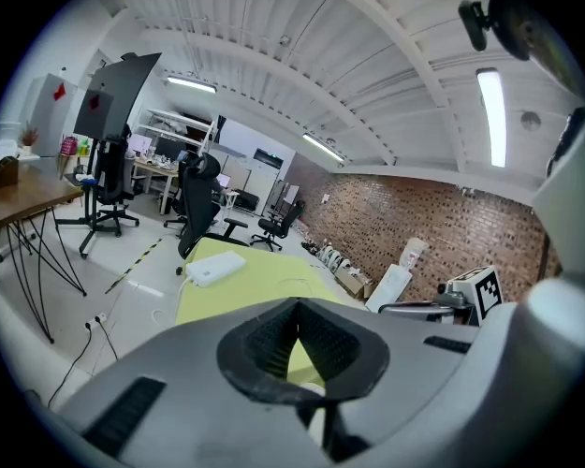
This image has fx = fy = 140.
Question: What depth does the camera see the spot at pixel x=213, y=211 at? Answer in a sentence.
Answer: It's 2.11 meters away.

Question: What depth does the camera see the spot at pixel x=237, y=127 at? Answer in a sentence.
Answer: It's 5.14 meters away.

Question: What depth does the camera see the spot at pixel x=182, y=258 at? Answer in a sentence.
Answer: It's 1.37 meters away.

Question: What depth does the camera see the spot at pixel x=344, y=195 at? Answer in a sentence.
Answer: It's 3.68 meters away.

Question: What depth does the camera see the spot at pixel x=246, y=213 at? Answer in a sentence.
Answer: It's 4.35 meters away.

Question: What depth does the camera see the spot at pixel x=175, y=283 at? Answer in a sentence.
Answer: It's 1.06 meters away.

